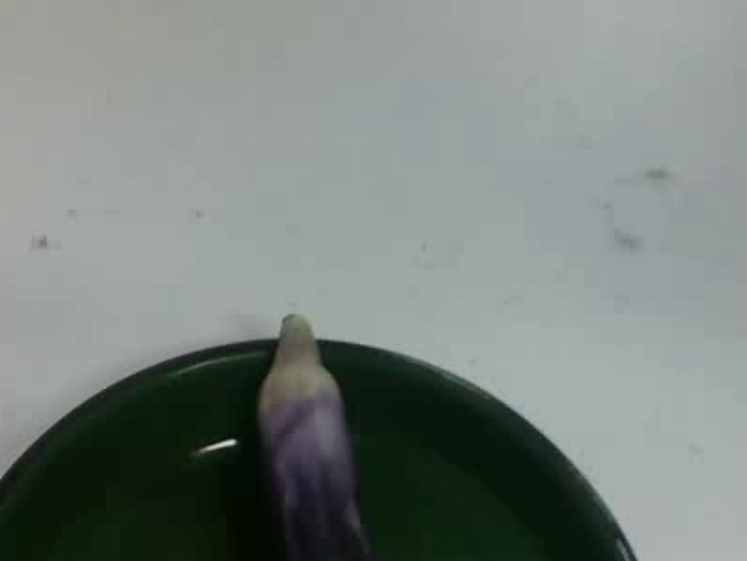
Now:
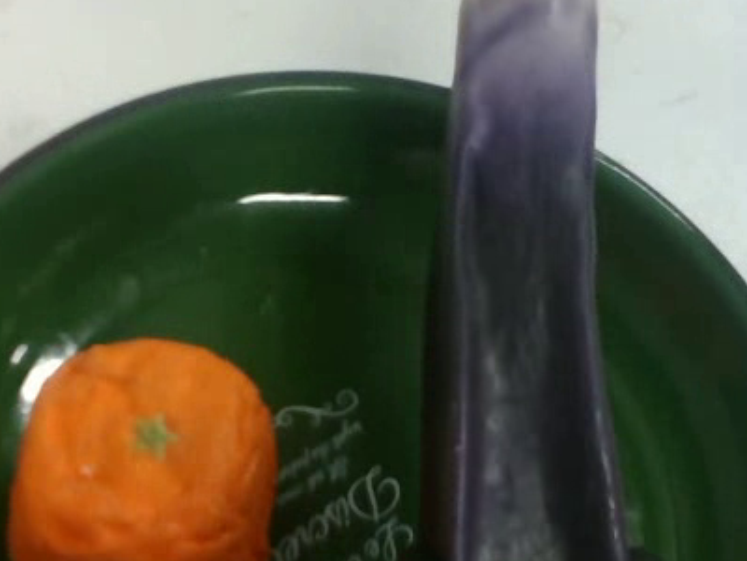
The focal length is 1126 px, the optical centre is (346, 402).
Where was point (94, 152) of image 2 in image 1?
[78, 440]
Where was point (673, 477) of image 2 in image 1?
out of view
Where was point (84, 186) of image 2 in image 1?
[74, 465]
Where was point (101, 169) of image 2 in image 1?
[84, 450]
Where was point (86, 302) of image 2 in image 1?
[86, 550]
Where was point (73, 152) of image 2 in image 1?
[63, 444]
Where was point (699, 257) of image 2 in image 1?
[534, 446]
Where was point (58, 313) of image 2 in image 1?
out of view
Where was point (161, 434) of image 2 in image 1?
out of view
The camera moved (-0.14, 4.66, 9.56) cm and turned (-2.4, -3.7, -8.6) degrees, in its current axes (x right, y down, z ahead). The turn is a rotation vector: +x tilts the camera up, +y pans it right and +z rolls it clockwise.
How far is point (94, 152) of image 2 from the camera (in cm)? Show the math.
Match in image 1: (78, 440)
Lens distortion: small
Corrected for the turn = (78, 440) rotated by (2.4, 3.7, 8.6) degrees = (154, 358)
Parallax in y = 358 - 152 = 206 px
Pixels from centre = 358 - 402 = -44 px
Depth = (focal length · move down - pixels from centre · move ahead) / parallax = (1126 · 4.66 - (-44) · 9.56) / 206 = (5247.16 - (-420.64)) / 206 = 5667.8 / 206 = 27.5 cm
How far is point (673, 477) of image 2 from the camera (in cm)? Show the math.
Match in image 1: out of view, so can't triangulate
Estimated depth ≈ 28.2 cm
